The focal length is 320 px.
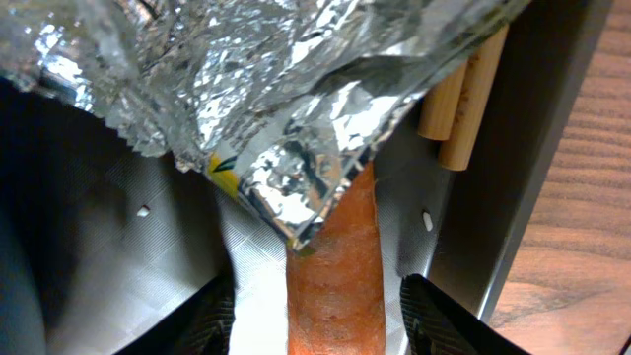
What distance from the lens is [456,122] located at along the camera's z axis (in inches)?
3.04

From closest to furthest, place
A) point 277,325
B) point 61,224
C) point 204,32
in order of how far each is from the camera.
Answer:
point 204,32 → point 61,224 → point 277,325

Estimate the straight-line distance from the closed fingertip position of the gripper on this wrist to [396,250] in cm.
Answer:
2.8

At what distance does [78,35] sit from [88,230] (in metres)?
0.052

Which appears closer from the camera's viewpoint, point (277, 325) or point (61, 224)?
point (61, 224)

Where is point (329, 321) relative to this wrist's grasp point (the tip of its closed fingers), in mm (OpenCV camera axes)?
(4, -1, -22)

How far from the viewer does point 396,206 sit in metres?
0.092

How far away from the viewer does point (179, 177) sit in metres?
0.081

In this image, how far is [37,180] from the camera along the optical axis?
0.077 metres

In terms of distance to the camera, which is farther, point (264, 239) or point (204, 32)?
point (264, 239)

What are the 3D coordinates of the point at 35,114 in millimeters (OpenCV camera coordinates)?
(-64, -14, 72)

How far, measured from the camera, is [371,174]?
2.74 inches

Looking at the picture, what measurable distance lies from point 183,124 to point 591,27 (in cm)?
8.2

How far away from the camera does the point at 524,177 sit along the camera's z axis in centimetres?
7.6

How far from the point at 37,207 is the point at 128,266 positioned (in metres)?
0.026

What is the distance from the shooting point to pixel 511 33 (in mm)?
75

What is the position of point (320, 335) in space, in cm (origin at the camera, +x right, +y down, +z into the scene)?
(0.1, 3.7, 7.5)

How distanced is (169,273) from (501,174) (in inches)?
3.70

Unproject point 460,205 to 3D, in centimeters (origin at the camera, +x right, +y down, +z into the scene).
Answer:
(4.0, 0.8, 9.0)

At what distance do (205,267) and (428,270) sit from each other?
6.8cm

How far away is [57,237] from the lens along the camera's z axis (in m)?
0.083

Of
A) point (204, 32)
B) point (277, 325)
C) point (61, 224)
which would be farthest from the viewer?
point (277, 325)

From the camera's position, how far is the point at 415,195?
9.1 centimetres

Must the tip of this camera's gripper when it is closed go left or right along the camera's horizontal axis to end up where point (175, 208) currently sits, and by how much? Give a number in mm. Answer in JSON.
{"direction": "left", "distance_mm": 37}

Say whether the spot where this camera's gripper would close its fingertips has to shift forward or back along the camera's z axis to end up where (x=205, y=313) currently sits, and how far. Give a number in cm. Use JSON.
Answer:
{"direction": "back", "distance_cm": 2.4}

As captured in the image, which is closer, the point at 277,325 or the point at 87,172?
the point at 87,172
